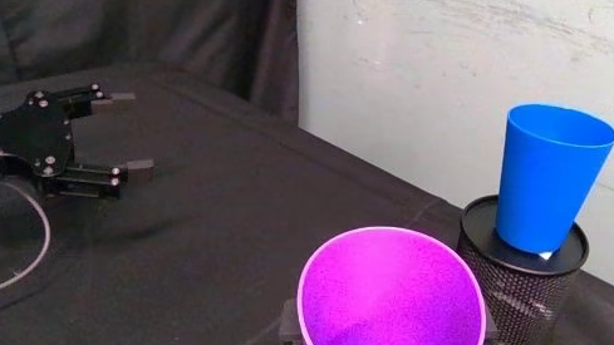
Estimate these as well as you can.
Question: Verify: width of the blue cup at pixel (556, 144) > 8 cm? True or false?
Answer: False.

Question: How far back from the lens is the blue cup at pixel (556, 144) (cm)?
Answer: 27.2 cm.

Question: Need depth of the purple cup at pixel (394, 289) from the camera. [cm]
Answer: 16.8 cm.

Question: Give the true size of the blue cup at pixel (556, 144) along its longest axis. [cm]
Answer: 9.4 cm.

